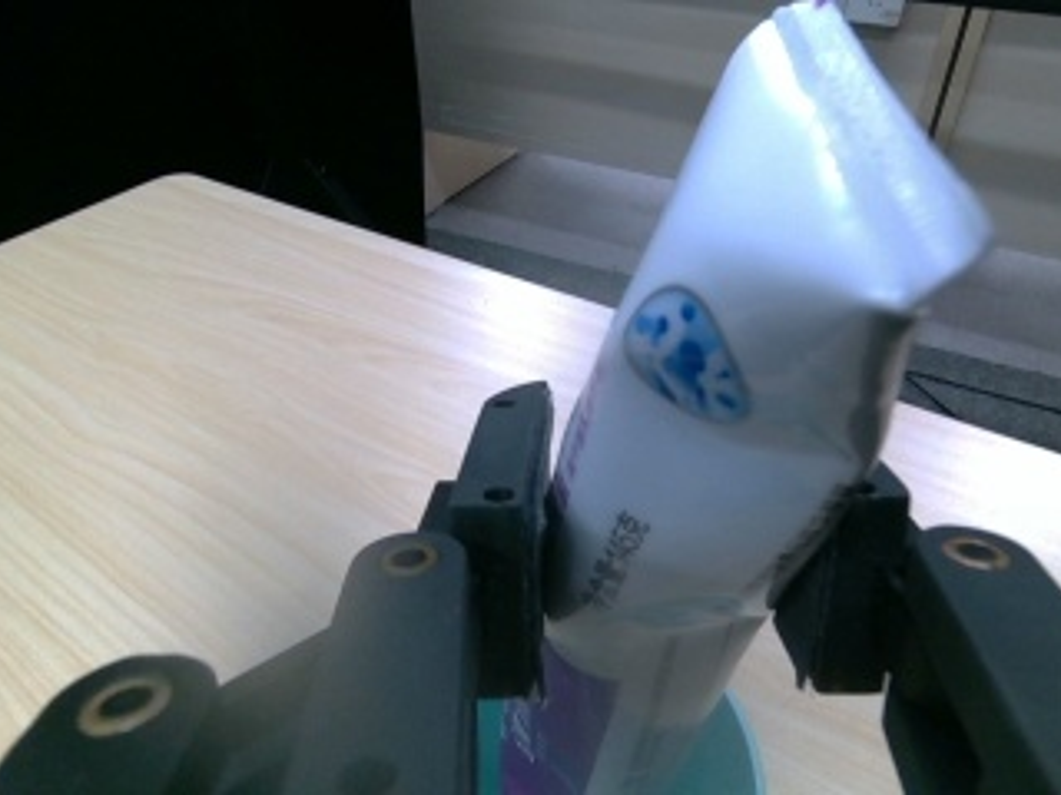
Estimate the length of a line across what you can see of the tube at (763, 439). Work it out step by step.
Physical span ~ 2.8 cm
Endpoints: (595, 365), (856, 481)
Span in the image = sqrt((856 - 595)**2 + (481 - 365)**2) = 286 px
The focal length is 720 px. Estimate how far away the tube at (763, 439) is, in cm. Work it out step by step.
Depth = focal length * physical span / span in the image = 720 * 2.8 / 286 = 7.0 cm
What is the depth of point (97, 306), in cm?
47.6
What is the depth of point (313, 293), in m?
0.478
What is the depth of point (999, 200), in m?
1.258
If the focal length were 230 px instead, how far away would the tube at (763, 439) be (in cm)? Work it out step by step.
Depth = focal length * physical span / span in the image = 230 * 2.8 / 286 = 2.3 cm
